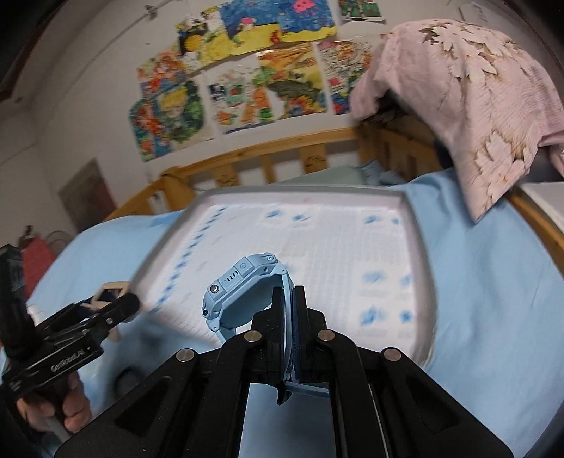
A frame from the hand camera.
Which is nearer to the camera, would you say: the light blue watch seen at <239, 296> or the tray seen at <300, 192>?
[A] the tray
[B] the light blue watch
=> B
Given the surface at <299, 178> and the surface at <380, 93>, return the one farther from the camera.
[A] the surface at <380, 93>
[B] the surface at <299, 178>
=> B
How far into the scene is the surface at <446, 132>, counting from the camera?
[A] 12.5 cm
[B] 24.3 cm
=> B
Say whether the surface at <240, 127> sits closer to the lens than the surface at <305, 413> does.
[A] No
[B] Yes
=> A
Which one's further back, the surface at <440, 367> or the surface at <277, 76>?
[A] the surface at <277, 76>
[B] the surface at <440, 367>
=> A
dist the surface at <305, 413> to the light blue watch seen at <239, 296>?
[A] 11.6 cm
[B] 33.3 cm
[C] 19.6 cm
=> A
